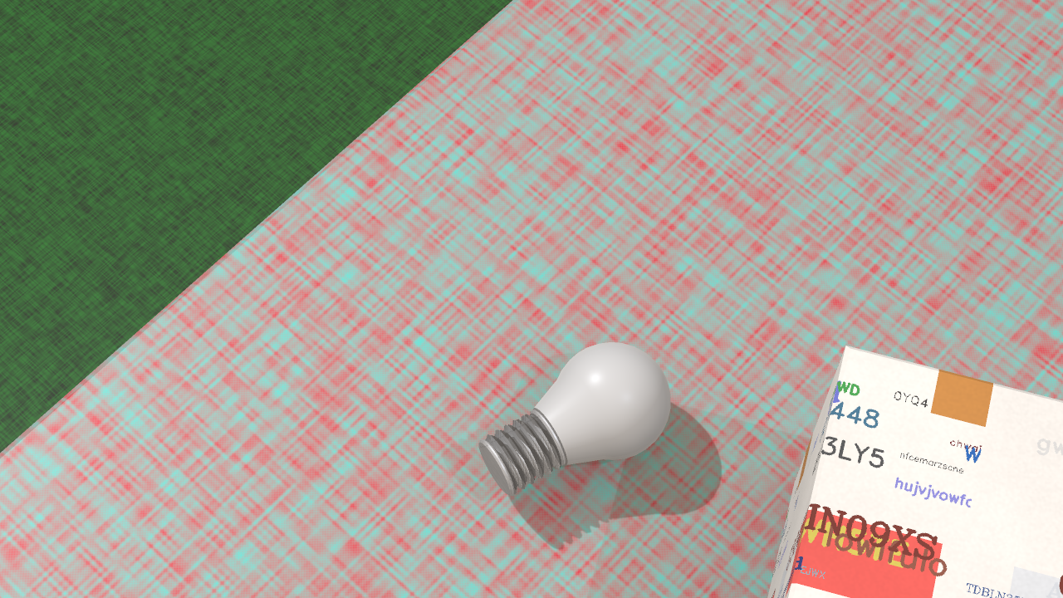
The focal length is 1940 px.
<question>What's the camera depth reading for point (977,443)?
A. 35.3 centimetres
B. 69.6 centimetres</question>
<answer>A</answer>
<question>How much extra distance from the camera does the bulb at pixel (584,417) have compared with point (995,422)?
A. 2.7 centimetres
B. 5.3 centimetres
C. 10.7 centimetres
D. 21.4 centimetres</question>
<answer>B</answer>
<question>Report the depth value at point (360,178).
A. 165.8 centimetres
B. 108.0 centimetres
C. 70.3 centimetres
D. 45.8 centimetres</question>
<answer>D</answer>
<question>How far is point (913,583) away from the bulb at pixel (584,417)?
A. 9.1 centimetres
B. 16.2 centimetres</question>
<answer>A</answer>
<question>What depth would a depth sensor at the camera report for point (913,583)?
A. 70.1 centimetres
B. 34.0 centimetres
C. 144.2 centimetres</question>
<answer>B</answer>
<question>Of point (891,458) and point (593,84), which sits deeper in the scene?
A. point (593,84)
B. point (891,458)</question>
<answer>A</answer>
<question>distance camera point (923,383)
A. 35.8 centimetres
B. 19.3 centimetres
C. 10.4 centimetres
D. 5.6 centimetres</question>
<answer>A</answer>
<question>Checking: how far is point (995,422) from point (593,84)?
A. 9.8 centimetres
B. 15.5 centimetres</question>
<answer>B</answer>
